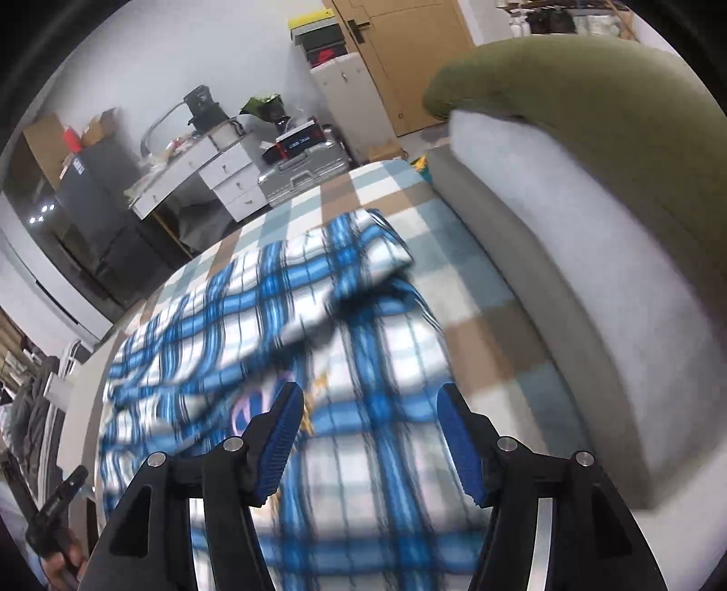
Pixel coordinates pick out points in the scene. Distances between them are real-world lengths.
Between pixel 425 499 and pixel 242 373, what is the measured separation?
0.177 m

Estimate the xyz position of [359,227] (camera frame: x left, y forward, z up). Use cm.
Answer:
(1.2, 26.8, 8.3)

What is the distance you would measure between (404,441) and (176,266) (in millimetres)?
2108

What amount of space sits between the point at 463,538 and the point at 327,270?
23.3 centimetres

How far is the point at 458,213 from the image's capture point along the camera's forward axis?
10.91 inches

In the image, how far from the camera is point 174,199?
5.044 ft

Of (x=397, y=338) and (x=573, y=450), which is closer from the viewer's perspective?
(x=573, y=450)

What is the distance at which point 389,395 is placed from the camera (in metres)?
0.186

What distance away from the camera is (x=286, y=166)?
3.726 feet

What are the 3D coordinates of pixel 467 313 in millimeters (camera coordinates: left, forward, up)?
(-74, 208, -2)

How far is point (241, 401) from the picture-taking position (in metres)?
0.221

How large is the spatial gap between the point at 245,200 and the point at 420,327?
5.168ft

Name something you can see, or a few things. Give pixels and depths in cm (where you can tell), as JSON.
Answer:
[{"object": "silver case", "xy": [305, 169], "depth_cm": 115.5}, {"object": "olive cushion", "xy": [590, 150]}]

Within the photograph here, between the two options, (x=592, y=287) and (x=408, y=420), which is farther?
(x=408, y=420)

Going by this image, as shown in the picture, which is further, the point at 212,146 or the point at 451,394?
the point at 212,146

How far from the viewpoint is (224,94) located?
46.05 inches

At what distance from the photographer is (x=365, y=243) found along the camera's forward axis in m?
0.251

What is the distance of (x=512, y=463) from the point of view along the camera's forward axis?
64mm
